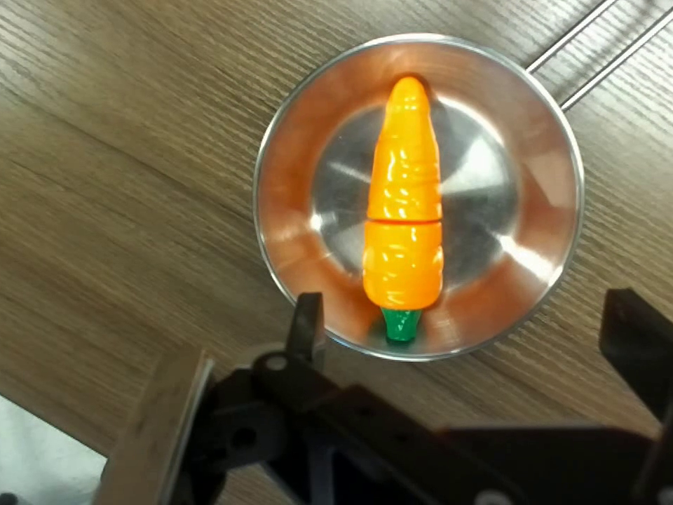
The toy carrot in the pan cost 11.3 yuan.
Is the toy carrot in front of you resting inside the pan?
Yes, the toy carrot is lying in the pan.
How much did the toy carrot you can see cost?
11.3 yuan
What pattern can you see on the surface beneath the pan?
The surface has a streaky wood-grain pattern.
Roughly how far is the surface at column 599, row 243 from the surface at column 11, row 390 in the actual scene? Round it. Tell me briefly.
Around 12 in, point to point.
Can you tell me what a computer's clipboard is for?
It temporarily holds data you copy or cut so that you can paste it elsewhere.
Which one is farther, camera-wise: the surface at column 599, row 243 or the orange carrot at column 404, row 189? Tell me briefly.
The surface at column 599, row 243, I'd say.
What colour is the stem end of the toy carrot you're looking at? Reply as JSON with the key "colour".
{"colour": "green"}
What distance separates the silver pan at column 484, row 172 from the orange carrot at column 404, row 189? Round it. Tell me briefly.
Somewhere around 2 in.
